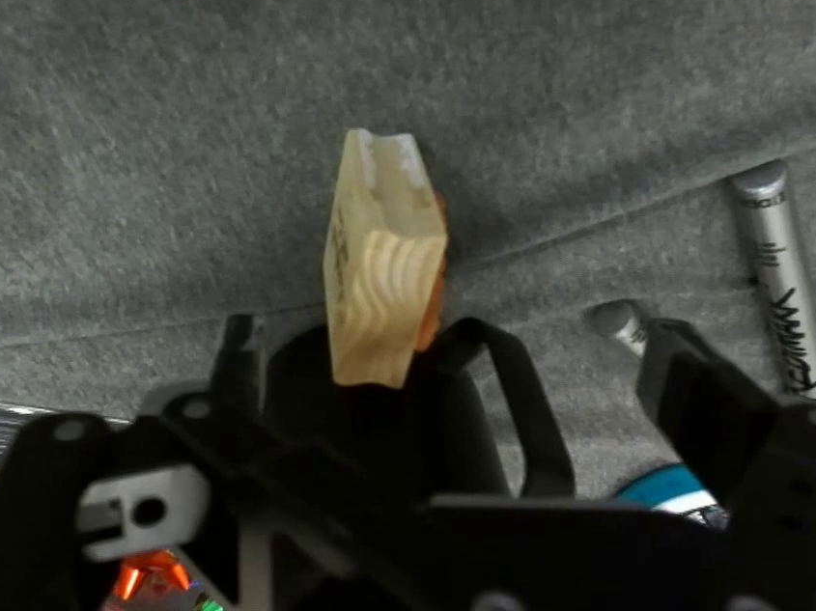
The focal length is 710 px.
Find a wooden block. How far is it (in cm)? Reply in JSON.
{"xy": [386, 226], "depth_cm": 15.4}
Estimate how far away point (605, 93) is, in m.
0.19
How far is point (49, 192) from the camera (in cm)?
20.6
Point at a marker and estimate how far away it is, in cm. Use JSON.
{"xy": [759, 184], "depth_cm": 20.5}
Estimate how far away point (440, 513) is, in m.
0.09
